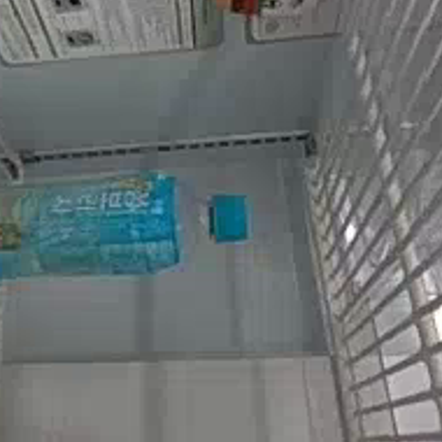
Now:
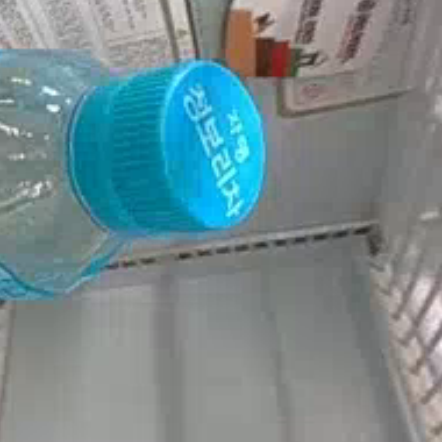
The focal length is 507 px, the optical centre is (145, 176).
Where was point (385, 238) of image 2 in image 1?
[316, 144]
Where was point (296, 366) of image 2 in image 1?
hidden
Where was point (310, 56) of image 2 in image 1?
[271, 1]
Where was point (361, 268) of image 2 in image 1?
[299, 166]
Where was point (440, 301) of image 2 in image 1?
[342, 184]
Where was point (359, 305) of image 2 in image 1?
[293, 194]
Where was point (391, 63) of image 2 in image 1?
[329, 11]
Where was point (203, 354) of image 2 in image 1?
hidden
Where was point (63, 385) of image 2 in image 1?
hidden
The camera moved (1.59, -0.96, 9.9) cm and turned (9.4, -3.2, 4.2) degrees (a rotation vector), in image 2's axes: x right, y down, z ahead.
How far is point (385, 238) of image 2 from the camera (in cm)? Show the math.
Match in image 1: (316, 144)
Lens distortion: small
Without the rotation = (316, 144) rotated by (-9.4, 3.2, -4.2) degrees = (349, 214)
Shift in x = 349 - 385 = -36 px
Pixels from centre = 349 - 145 = 204 px
Depth = (focal length * move right - pixels from centre * move ahead) / shift = (507 * 1.59 - 204 * 9.9) / (-36) = (806.13 - 2019.6) / (-36) = -1213.47 / (-36) = 33.7 cm
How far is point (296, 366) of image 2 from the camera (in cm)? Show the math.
Match in image 1: hidden, so can't triangulate
Depth by eye ≈ 34.4 cm
